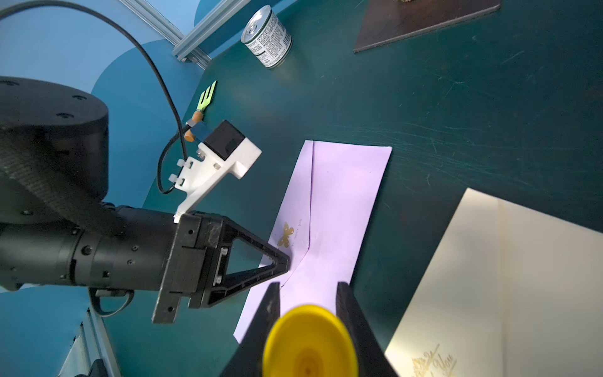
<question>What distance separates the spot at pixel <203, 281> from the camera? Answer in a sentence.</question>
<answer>The spot at pixel <203, 281> has a depth from the camera of 6.5 inches.</answer>
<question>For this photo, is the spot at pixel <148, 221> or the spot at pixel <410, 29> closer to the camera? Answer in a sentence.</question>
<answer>Of the spot at pixel <148, 221> and the spot at pixel <410, 29>, the one in front from the camera's view is the spot at pixel <148, 221>.</answer>
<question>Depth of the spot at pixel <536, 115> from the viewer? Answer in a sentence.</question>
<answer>The z-distance from the camera to the spot at pixel <536, 115> is 5.8 inches.</answer>
